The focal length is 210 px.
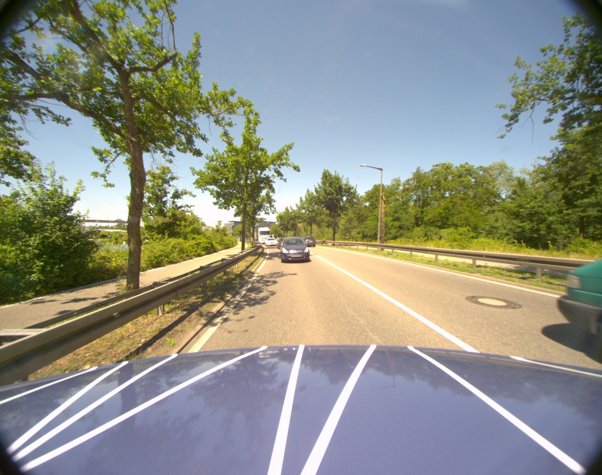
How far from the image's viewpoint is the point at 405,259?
12361 millimetres

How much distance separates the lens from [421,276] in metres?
8.10

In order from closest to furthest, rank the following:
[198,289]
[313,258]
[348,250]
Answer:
1. [198,289]
2. [313,258]
3. [348,250]

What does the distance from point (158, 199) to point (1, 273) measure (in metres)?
10.8

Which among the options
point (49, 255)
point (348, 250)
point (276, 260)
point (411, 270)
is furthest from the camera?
point (348, 250)

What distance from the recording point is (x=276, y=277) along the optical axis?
8473 mm

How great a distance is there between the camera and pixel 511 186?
26.0 metres

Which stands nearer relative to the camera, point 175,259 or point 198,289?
point 198,289

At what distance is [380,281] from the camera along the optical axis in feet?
24.3

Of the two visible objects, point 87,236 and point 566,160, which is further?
point 566,160

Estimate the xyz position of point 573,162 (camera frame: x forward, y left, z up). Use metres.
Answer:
(15.26, -19.55, 5.59)

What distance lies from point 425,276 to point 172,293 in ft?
27.0

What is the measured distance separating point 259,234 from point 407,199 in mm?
33017

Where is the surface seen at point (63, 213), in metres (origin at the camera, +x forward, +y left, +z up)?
(5.83, 6.57, 0.72)

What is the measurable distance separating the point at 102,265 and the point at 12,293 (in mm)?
3307

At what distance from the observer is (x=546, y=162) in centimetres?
1747

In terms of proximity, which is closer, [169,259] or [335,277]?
[335,277]

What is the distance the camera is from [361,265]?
1102 cm

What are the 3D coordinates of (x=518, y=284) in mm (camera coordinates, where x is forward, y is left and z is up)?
(6247, -6408, -1301)

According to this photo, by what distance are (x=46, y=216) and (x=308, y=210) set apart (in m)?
34.4

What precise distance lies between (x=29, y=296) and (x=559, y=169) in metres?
29.4

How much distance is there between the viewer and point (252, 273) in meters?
9.23

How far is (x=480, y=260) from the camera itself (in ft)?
24.3
